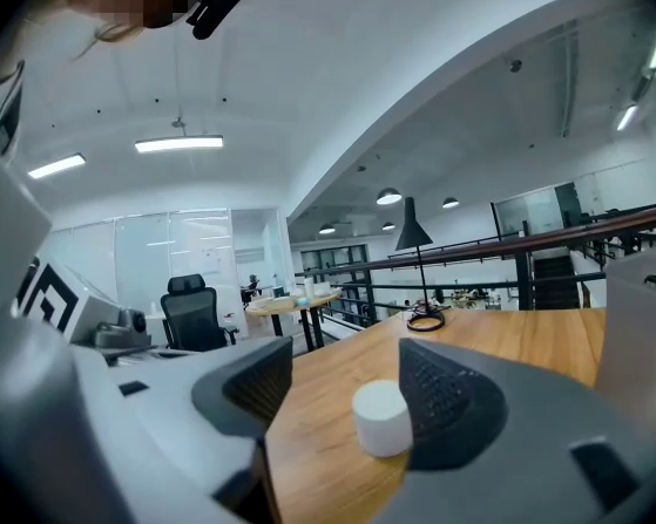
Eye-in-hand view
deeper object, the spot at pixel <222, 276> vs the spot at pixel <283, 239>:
spot at pixel <283, 239>
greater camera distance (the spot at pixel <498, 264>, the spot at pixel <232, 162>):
spot at pixel <498, 264>
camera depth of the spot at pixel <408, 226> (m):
0.61
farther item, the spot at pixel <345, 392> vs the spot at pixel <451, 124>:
spot at pixel <451, 124>
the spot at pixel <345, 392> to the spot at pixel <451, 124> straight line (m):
4.52
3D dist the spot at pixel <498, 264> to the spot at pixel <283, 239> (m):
6.37
